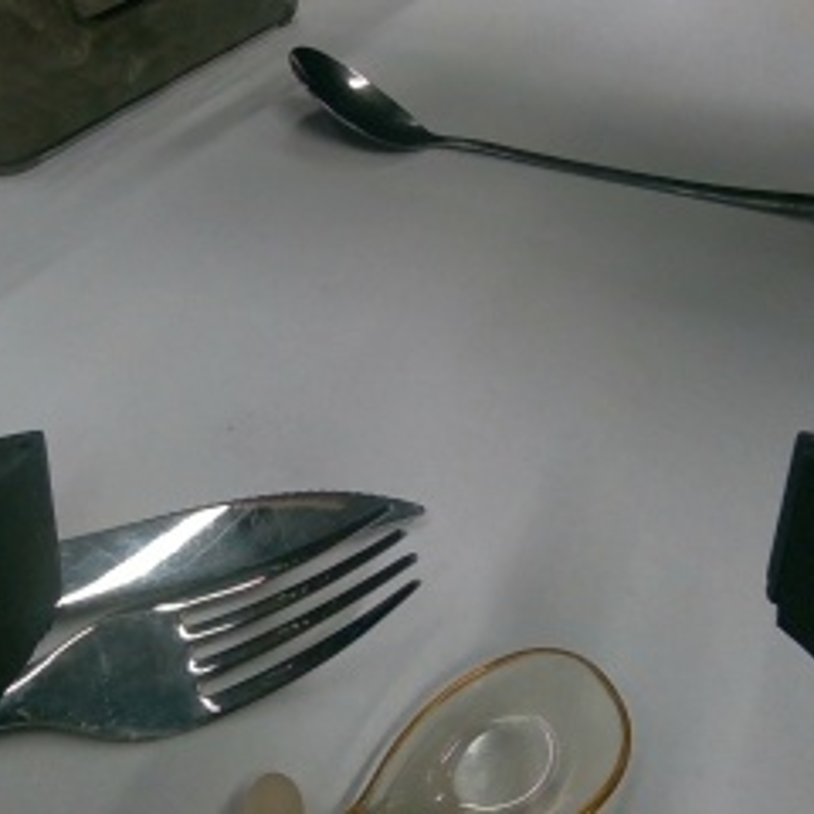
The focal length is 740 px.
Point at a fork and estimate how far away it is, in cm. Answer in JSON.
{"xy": [123, 686], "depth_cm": 12.2}
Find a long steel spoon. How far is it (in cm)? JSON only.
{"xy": [367, 110], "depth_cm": 23.1}
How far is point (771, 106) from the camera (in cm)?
29.1
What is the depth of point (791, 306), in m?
0.212
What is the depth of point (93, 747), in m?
0.118
